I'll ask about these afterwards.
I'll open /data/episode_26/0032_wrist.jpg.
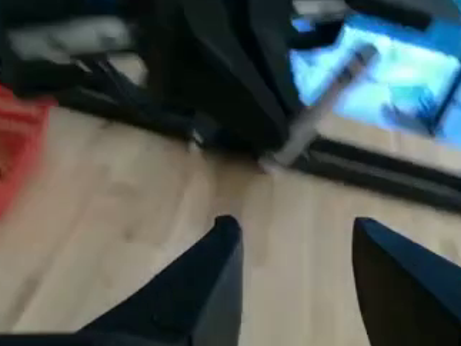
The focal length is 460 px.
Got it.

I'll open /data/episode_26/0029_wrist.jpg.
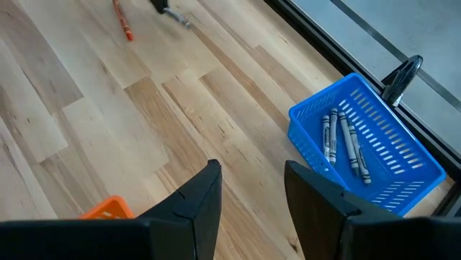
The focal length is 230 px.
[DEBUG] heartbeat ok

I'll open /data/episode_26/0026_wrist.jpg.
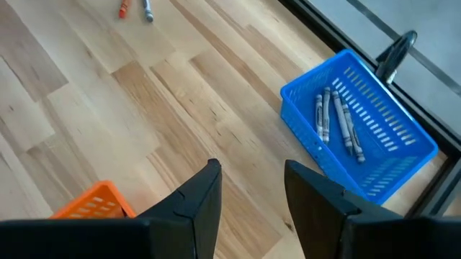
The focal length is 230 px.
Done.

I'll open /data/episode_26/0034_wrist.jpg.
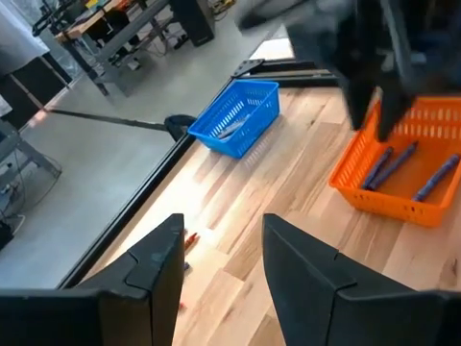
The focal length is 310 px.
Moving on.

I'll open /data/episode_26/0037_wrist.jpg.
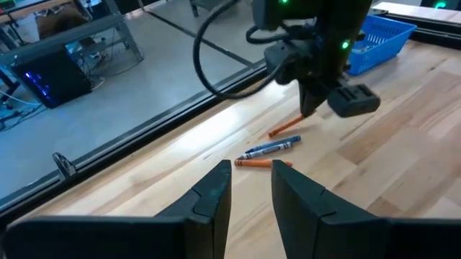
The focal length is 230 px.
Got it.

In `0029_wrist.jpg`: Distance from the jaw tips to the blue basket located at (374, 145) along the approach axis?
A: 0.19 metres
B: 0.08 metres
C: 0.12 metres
A
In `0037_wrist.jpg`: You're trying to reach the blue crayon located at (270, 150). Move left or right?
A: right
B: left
A
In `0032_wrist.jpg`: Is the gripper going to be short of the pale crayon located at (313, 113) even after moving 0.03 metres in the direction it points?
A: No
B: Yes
B
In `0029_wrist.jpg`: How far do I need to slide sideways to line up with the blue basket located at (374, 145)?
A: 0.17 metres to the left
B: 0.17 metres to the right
B
